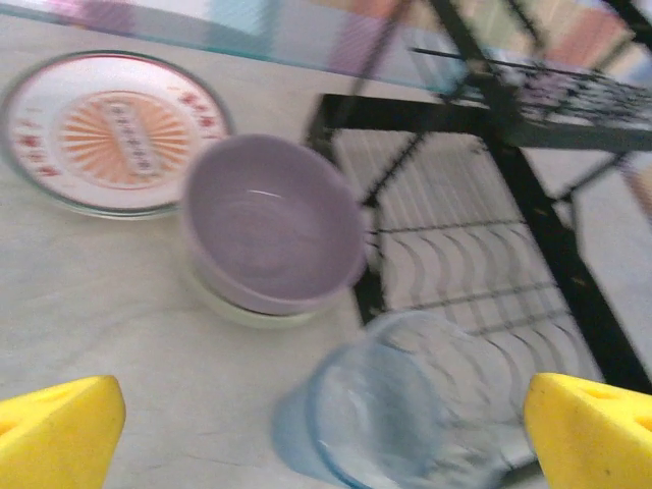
Question: how much do we shift the wrist sideways to center the fingers on the lavender bowl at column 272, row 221
Answer in inches. Count right as positive.
Answer: -1.7

Question: Question for the scene: gripper goes 20 inches ahead in its facing direction — is the lavender bowl still beyond it?
Answer: No

